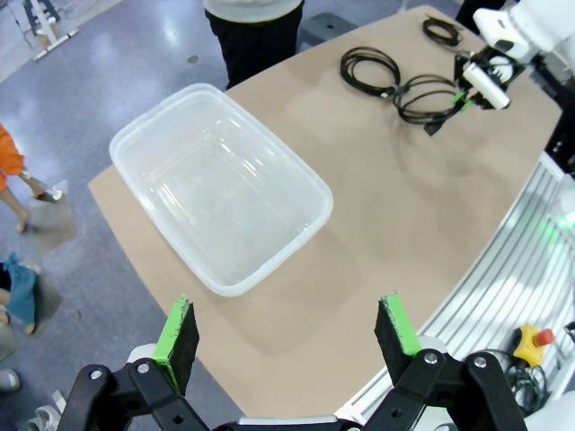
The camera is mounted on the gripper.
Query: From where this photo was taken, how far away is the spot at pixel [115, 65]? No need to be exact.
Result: 198 cm
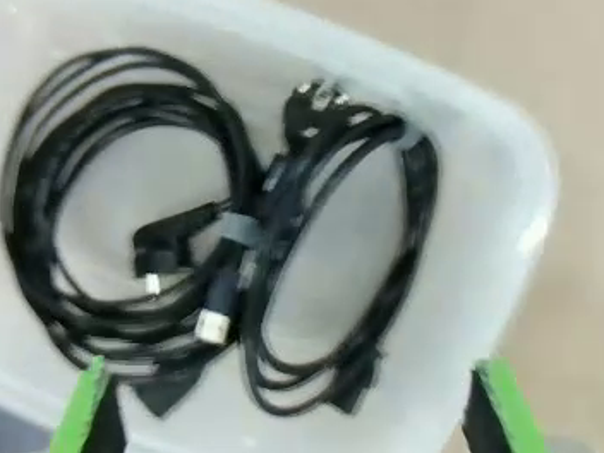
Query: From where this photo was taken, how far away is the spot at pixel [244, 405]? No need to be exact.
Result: 38 cm
